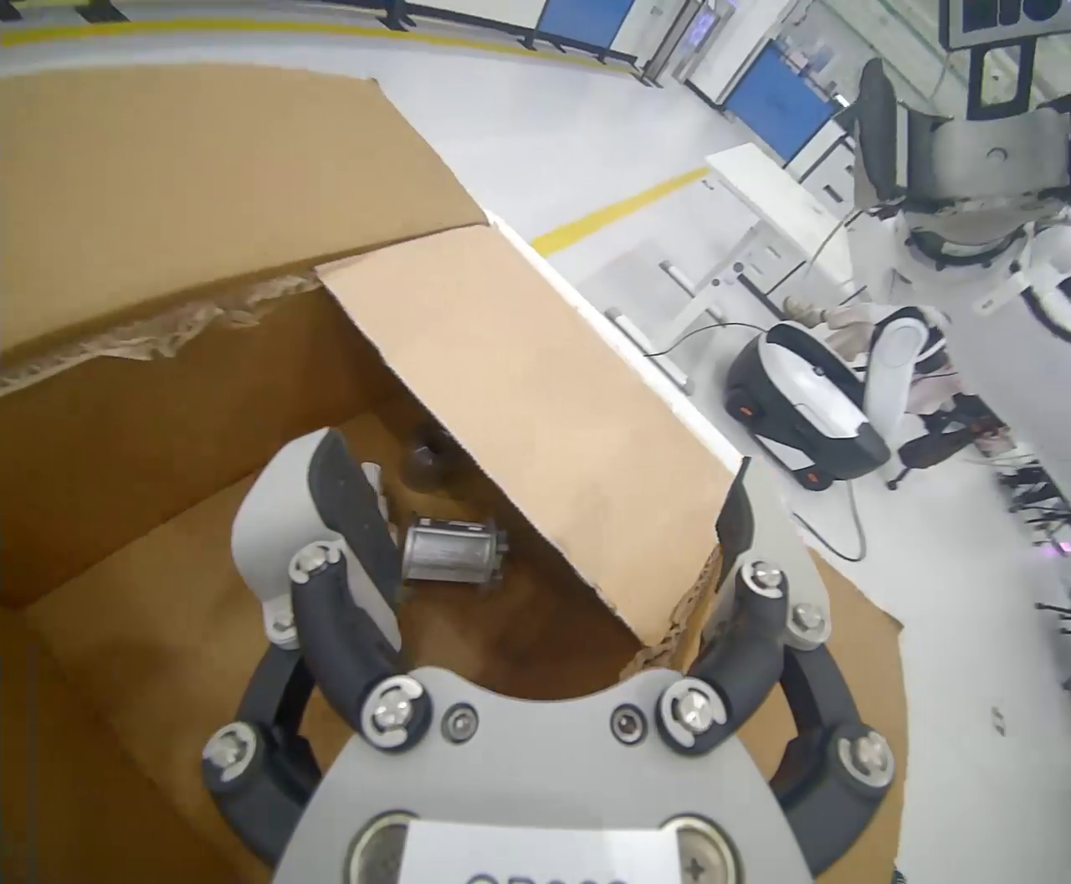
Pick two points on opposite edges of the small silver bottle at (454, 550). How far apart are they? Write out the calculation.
True span ≈ 3.9 cm
Edge pixels: (452, 582), (457, 521)
Span in pixels = √((457 − 452)² + (582 − 521)²) = 61 px
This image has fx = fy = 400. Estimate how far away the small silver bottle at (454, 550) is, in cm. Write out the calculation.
Distance = focal length × true span ÷ span in pixels = 400 × 3.9 ÷ 61 = 25.6 cm
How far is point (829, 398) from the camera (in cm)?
153.4
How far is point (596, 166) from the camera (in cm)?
252.7
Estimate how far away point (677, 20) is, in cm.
426.6
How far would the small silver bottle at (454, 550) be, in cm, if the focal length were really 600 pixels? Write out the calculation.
Distance = focal length × true span ÷ span in pixels = 600 × 3.9 ÷ 61 = 38.4 cm
